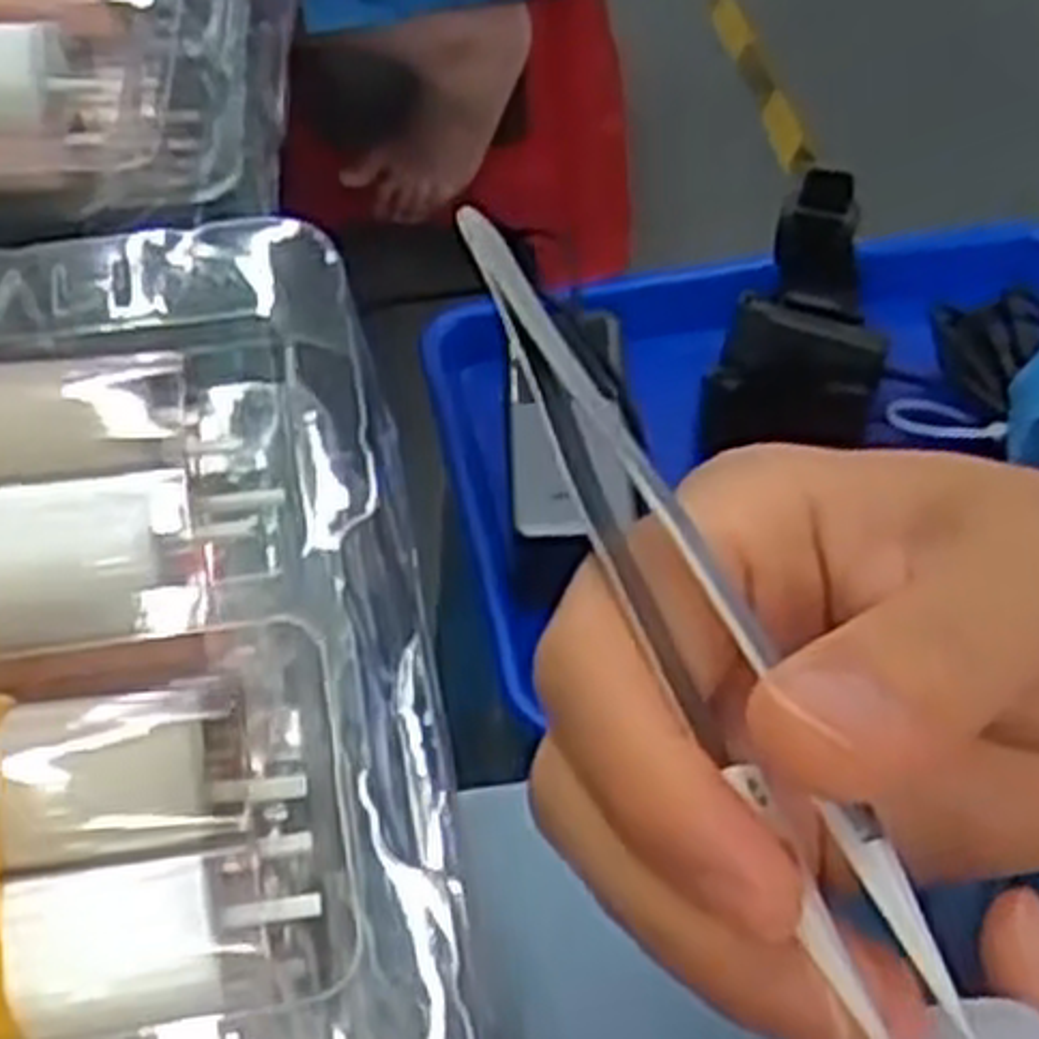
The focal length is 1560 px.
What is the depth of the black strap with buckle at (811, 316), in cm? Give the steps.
Edges: (847, 171), (774, 441)
Actual size ~ 12.7 cm
Apparent size = sqrt((847 - 774)**2 + (441 - 171)**2) = 280 px
Distance = focal length * actual size / apparent size = 1560 * 12.7 / 280 = 70.8 cm
